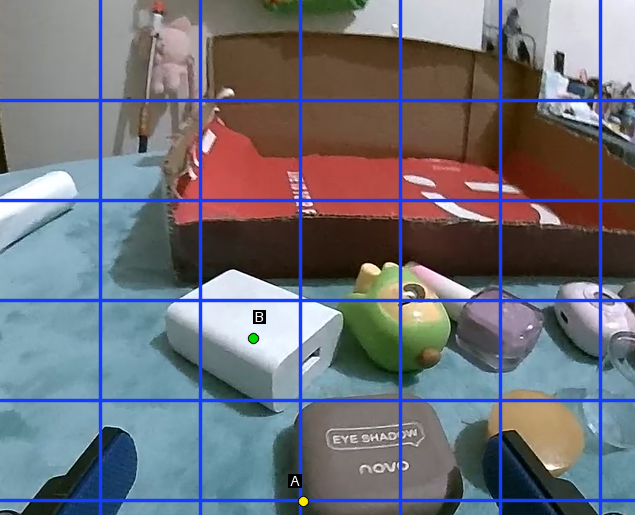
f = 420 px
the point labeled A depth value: 10.0 centimeters.
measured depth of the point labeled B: 14.5 centimeters.
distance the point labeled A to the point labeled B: 6.1 centimeters.
